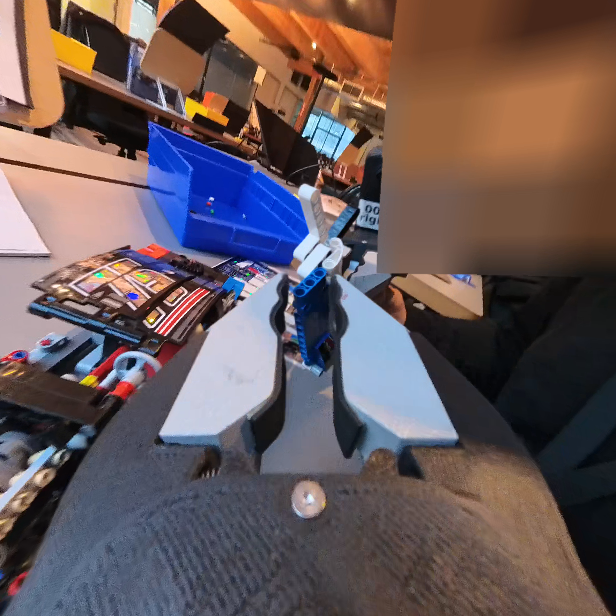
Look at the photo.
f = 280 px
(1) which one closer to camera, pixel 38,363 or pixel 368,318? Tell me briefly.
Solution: Pixel 368,318, it seems.
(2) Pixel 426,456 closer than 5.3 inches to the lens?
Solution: Yep.
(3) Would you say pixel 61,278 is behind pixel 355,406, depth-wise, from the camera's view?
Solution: Yep.
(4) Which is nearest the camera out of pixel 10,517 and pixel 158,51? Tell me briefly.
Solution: Closer: pixel 10,517
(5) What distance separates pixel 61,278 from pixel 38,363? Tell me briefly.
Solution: Straight line: 2.2 inches.
